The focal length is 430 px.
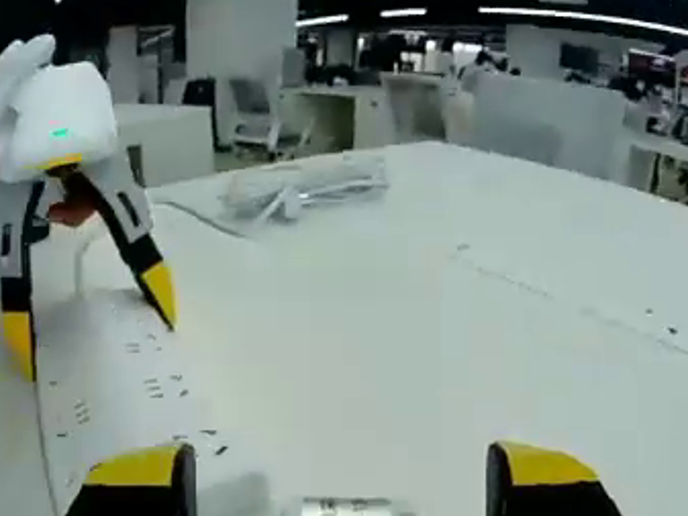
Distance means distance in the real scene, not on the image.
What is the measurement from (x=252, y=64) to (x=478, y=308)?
488.7 centimetres

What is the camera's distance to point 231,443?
0.19 metres

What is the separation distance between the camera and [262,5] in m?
4.32

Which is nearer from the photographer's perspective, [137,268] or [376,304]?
[137,268]

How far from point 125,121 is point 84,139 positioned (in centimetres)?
215.8

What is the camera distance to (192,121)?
216.0 centimetres

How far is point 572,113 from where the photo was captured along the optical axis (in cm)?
94.9

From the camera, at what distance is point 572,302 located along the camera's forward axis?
0.33m

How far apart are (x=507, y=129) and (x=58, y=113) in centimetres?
115.1

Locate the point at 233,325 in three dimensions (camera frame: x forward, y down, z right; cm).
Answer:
(29.8, 4.8, -7.8)

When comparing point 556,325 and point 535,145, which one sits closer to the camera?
point 556,325

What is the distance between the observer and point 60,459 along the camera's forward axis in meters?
0.15

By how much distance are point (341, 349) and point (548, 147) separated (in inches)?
38.80

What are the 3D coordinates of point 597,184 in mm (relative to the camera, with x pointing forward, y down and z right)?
(748, -149, 506)

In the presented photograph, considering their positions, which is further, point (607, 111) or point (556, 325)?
point (607, 111)

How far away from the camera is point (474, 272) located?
381 millimetres

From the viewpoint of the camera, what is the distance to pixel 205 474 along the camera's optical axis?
0.17m
